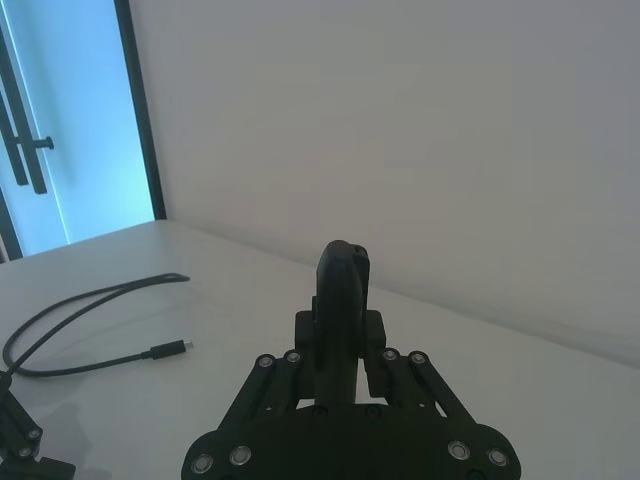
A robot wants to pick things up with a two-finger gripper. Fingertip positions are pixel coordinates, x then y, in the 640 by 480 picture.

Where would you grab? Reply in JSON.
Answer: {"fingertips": [[164, 372], [168, 338]]}

